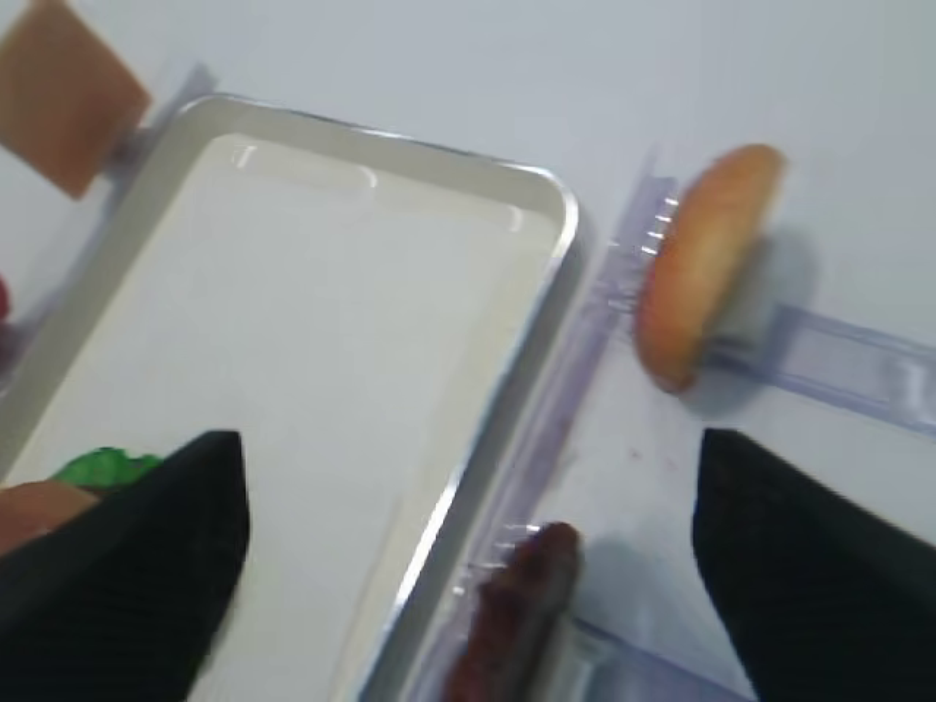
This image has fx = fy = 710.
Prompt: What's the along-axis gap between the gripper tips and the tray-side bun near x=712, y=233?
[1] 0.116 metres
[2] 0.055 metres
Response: [1] 0.116 metres

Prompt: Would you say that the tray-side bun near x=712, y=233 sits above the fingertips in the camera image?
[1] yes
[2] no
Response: [1] yes

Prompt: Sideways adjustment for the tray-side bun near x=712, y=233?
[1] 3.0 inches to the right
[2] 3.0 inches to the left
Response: [1] 3.0 inches to the right

